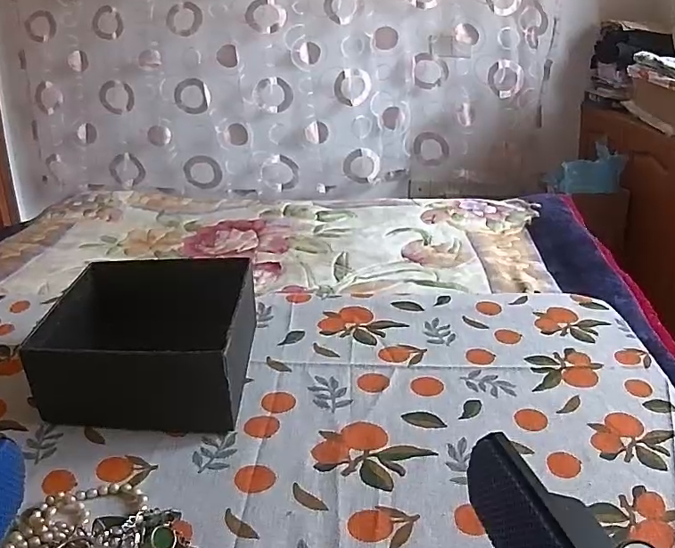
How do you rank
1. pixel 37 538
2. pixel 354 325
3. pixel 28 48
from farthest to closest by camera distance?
pixel 28 48
pixel 354 325
pixel 37 538

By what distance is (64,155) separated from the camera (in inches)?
85.69

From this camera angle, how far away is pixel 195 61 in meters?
2.041

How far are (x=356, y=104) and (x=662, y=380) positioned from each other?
195.1 centimetres

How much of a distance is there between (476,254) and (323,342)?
890mm

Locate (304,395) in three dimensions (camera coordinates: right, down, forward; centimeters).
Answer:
(-2.0, 7.7, 34.5)

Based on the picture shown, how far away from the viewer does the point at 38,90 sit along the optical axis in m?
2.043

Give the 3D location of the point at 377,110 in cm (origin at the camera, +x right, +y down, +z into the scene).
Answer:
(17.4, -65.4, 215.3)

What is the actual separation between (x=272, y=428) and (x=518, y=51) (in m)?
2.114

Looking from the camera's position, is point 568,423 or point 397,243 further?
point 397,243

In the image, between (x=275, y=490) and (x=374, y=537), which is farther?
(x=275, y=490)

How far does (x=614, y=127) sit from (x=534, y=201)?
0.729m

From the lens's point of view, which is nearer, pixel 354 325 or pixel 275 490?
pixel 275 490

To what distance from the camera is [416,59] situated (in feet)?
6.755

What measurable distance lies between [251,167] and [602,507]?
2.125 meters

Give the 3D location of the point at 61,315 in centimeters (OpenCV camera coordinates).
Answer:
(-18.6, 2.8, 34.0)

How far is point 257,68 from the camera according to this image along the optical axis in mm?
2065

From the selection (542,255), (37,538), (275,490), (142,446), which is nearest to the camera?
(37,538)

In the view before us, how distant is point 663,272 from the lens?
158.7 cm

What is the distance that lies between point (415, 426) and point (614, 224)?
1.793 m

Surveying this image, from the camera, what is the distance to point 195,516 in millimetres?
250

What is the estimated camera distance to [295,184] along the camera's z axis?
2.274 metres

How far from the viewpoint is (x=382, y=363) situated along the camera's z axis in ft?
1.233
